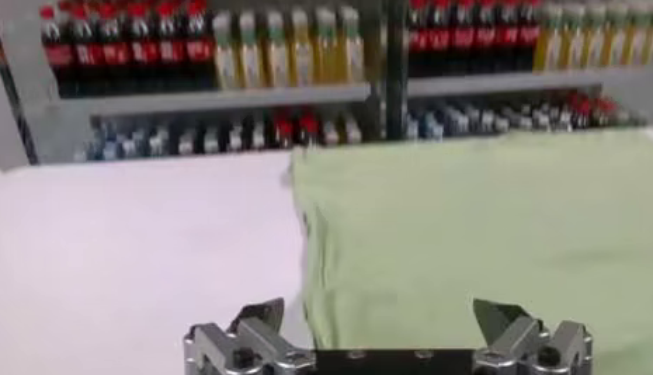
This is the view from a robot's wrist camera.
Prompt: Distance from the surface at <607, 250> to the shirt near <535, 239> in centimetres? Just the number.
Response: 5.6

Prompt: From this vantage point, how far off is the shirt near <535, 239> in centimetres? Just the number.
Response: 38.5

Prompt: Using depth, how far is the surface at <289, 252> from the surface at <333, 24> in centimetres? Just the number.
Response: 93.6

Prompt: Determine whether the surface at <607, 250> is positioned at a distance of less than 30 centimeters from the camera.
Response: no

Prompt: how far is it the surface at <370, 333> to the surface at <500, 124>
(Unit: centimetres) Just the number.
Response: 122.1

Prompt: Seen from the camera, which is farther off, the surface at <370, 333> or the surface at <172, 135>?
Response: surface at <172, 135>

